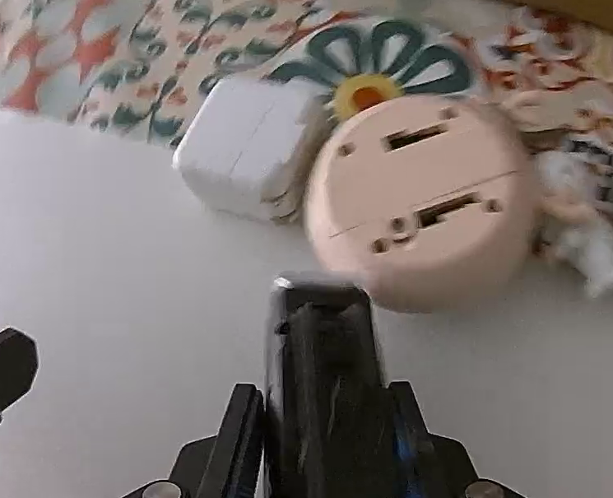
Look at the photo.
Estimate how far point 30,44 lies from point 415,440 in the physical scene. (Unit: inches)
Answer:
Straight line: 11.8 in.
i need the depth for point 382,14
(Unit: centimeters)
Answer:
21.3 cm.
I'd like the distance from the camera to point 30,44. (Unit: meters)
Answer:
0.258 m.
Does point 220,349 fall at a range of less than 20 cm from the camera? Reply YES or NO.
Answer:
YES.
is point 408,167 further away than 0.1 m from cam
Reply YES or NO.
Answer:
YES.
